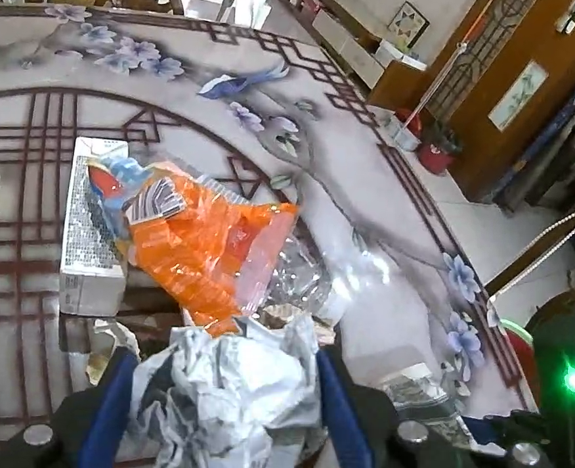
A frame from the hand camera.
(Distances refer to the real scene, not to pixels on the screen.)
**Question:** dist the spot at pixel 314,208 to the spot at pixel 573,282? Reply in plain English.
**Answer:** Straight-line distance, the spot at pixel 314,208 to the spot at pixel 573,282: 325.4cm.

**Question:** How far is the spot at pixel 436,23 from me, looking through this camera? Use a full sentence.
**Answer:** The estimated depth of the spot at pixel 436,23 from the camera is 247.9cm.

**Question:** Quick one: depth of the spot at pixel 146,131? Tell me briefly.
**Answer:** The spot at pixel 146,131 is at a depth of 35.4cm.

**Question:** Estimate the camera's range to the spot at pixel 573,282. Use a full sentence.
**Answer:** Measured from the camera, the spot at pixel 573,282 is 265.0cm away.

